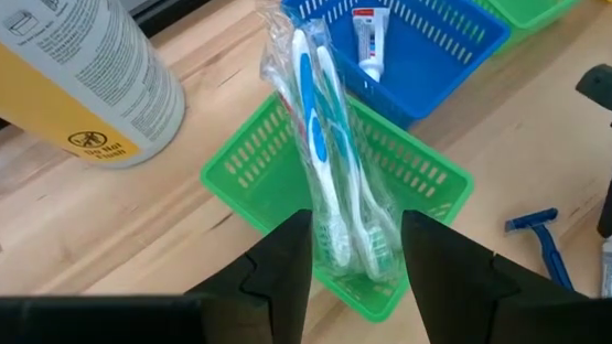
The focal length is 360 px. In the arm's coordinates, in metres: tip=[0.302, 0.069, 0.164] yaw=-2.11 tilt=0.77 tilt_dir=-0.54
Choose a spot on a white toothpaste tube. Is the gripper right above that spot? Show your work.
White toothpaste tube: pixel (372, 18)
Going straight down, the gripper lands at: (342, 279)
Offset right in the image ≈ 0.032 m
Offset up in the image ≈ 0.241 m
Image right, in the arm's axes = (cos(yaw), sin(yaw)) = (cos(-2.11), sin(-2.11)) = (-0.513, -0.858)
Image up, in the arm's axes = (-sin(yaw), cos(yaw)) = (0.858, -0.513)
Move = offset right × image right + offset up × image up = 0.032 × (-0.513, -0.858) + 0.241 × (0.858, -0.513) = (0.190, -0.151) m
Target = tip + move = (0.302, 0.069) + (0.190, -0.151) = (0.492, -0.082) m
Length of the move = √(0.190² + (-0.151)²) = 0.243 m
Lined up (within 0.02 m)? 0.243 ≥ 0.02, so no
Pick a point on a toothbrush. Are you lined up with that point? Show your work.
Toothbrush: pixel (335, 234)
Going straight down, the gripper lands at: (342, 279)
Offset right in the image ≈ -0.004 m
Offset up in the image ≈ 0.028 m
Image right, in the arm's axes = (cos(yaw), sin(yaw)) = (cos(-2.11), sin(-2.11)) = (-0.513, -0.858)
Image up, in the arm's axes = (-sin(yaw), cos(yaw)) = (0.858, -0.513)
Move = offset right × image right + offset up × image up = -0.004 × (-0.513, -0.858) + 0.028 × (0.858, -0.513) = (0.026, -0.011) m
Target = tip + move = (0.302, 0.069) + (0.026, -0.011) = (0.328, 0.058) m
Length of the move = √(0.026² + (-0.011)²) = 0.028 m
Lined up (within 0.02 m)? 0.028 ≥ 0.02, so no
